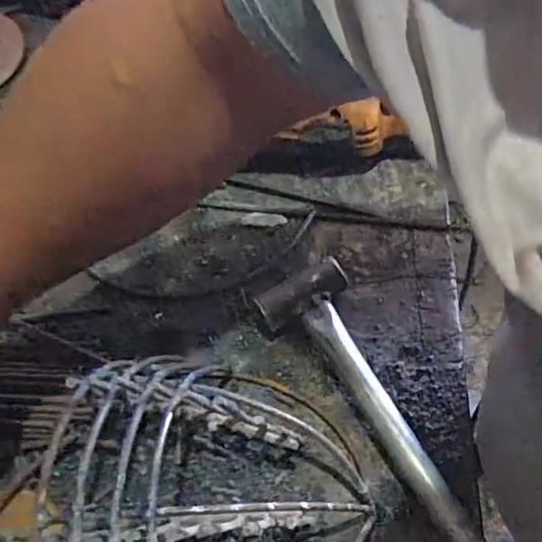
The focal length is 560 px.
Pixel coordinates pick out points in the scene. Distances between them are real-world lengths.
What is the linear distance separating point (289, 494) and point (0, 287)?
217 mm

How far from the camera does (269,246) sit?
48.6cm

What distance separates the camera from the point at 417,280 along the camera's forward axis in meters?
0.45

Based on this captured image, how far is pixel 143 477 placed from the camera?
1.353ft

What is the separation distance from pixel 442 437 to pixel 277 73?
0.852 ft

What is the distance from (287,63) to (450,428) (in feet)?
0.85

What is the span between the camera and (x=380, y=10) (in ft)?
0.69

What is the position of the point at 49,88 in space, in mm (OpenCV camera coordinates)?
(-93, -75, 291)

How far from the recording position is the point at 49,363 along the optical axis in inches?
17.71

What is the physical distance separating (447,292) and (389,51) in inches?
10.26

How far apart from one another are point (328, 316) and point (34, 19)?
41.7 cm

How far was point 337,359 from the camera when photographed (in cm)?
41.6

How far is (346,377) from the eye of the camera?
41.2 centimetres

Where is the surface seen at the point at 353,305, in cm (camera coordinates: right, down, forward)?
(6.8, 2.8, 44.7)

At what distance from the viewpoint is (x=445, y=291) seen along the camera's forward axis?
1.434 ft

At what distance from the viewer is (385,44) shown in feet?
0.70

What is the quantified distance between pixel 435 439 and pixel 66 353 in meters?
0.28

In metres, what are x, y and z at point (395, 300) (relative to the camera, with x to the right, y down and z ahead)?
(0.102, 0.024, 0.443)
